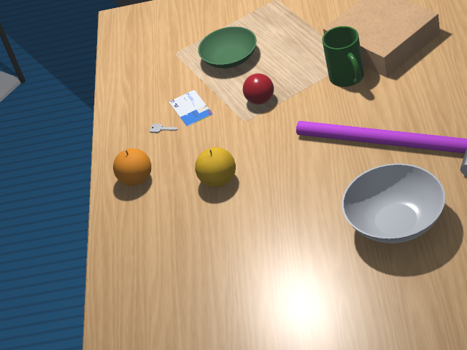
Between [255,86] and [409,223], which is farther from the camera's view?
[255,86]

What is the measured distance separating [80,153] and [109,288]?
1.511 m

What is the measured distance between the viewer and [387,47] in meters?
2.018

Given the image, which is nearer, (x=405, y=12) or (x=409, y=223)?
(x=409, y=223)

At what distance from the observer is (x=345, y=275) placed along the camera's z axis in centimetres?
172.7

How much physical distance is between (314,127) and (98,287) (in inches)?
18.23

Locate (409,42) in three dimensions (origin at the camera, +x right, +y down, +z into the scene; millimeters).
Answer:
(319, -240, 2035)

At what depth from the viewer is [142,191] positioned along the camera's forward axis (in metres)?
1.951

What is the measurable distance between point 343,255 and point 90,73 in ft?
6.372

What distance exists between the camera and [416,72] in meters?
2.028

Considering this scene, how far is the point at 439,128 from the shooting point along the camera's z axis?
1914 mm

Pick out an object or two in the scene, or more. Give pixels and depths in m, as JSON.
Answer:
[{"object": "key", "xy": [160, 127], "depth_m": 2.056}, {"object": "ball", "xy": [258, 89], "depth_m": 2.010}]

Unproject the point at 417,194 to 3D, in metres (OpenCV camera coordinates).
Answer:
(0.295, 0.031, 1.797)

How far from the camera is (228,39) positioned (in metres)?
2.187

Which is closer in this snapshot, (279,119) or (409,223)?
(409,223)

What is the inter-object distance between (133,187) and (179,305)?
0.293m

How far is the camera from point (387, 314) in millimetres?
1659

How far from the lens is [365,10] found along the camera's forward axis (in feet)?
6.913
